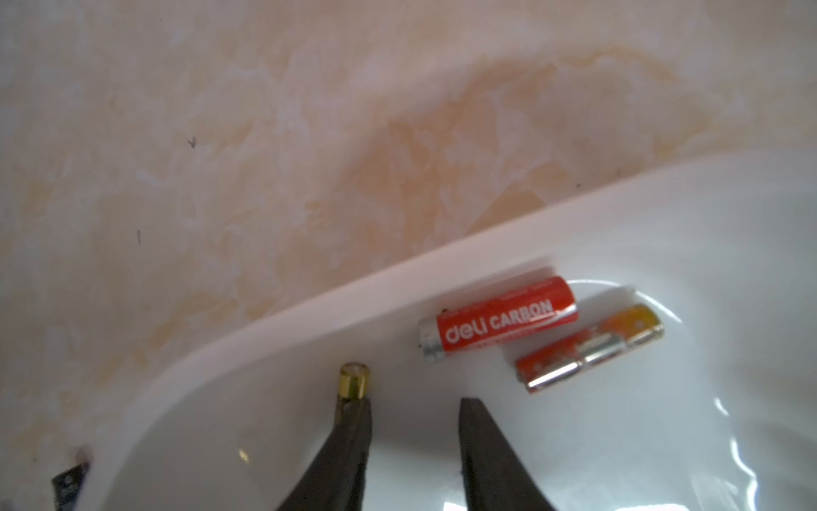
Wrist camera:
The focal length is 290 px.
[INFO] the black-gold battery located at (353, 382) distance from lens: 10.5 centimetres
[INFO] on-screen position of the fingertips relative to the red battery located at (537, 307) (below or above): below
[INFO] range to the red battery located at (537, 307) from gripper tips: 5.2 centimetres
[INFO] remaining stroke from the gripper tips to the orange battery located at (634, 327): 0.9 centimetres
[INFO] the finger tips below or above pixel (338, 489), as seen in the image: above
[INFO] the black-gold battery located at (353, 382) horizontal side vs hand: left
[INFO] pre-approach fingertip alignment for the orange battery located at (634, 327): 7.0 centimetres to the right, 2.7 centimetres up
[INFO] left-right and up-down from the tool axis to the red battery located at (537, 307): 3.9 centimetres to the right, 3.3 centimetres up
